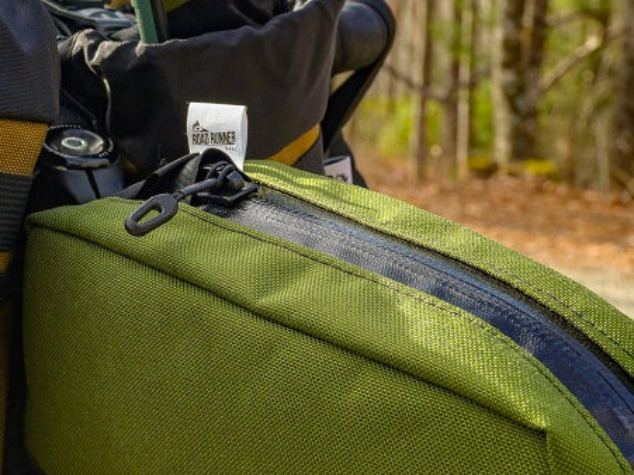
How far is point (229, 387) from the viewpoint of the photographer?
1108mm

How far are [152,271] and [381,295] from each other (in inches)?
8.2

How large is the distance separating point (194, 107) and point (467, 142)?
14.7 metres

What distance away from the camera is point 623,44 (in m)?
14.2

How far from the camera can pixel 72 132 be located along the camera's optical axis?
1377 mm

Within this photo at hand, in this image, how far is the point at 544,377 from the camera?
1027 millimetres

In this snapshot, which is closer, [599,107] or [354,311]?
[354,311]

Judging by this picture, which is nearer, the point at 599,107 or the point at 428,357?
the point at 428,357

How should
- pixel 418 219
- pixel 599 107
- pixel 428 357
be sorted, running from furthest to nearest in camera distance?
pixel 599 107 > pixel 418 219 > pixel 428 357

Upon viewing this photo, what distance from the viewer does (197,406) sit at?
113 cm

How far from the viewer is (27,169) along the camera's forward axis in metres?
1.25

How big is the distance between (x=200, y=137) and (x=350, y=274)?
0.29 meters

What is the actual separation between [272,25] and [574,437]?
661mm

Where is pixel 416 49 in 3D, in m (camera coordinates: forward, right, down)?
(31.54, 2.20, -4.24)

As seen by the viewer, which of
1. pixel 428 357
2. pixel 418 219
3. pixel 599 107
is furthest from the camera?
pixel 599 107

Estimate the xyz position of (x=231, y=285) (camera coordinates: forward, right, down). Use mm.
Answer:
(1127, -71, 40)

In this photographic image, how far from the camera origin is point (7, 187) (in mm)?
1236

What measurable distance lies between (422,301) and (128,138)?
1.46 feet

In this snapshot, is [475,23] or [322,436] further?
[475,23]

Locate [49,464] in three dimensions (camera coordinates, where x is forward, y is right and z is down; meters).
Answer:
(1.29, -0.26, 0.22)

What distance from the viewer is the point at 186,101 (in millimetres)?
1396

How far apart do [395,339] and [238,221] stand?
0.22m

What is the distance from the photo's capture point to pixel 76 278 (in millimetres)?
1216
